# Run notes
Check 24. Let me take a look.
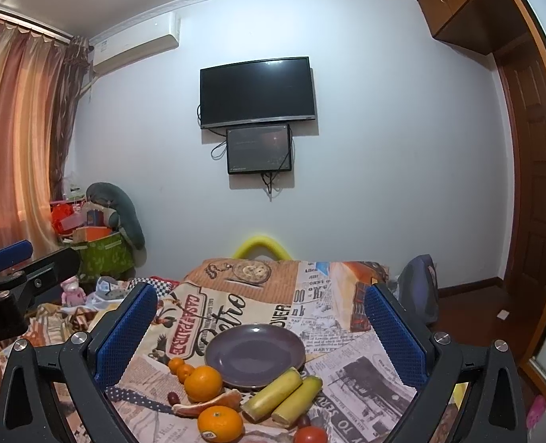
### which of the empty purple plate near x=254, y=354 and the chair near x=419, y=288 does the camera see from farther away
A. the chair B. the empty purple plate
A

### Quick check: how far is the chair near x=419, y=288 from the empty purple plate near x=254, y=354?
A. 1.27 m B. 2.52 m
A

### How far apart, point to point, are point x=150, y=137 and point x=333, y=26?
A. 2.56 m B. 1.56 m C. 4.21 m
B

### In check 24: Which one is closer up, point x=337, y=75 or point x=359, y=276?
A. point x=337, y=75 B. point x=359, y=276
B

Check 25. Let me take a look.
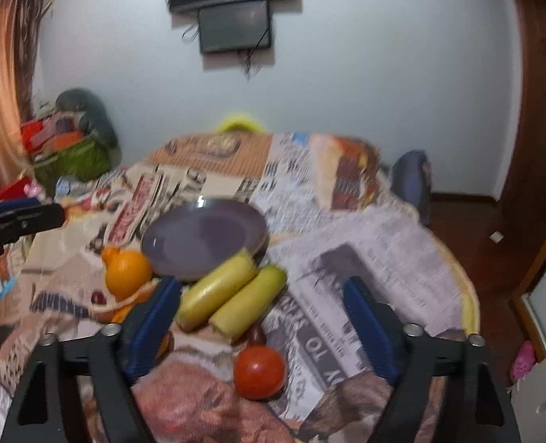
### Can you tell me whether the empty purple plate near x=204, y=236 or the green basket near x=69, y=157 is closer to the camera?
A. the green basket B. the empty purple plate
B

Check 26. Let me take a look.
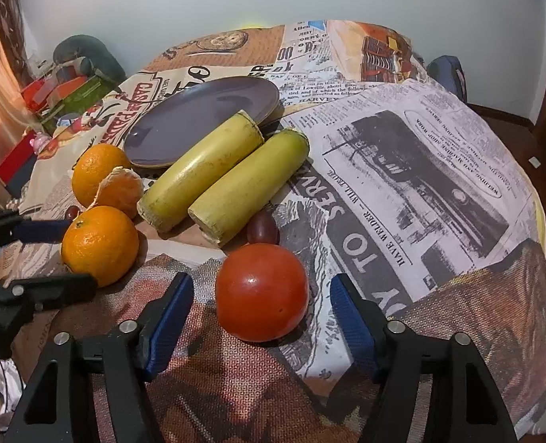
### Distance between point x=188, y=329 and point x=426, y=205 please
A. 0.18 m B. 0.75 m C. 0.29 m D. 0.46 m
A

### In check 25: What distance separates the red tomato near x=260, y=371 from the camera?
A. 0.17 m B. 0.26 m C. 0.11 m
A

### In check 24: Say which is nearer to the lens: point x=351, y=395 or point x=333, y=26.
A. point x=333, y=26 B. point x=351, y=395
B

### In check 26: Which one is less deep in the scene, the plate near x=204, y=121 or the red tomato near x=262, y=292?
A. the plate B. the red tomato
B

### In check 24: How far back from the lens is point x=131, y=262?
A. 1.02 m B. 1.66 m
B

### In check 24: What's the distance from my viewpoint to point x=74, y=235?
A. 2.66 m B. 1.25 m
B

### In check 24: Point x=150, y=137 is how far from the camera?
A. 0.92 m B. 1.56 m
B

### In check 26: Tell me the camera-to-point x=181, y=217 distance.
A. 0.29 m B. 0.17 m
B

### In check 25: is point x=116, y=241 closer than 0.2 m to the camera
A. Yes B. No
B

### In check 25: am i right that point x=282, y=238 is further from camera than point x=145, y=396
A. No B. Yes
B

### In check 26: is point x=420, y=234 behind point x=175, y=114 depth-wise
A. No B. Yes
A

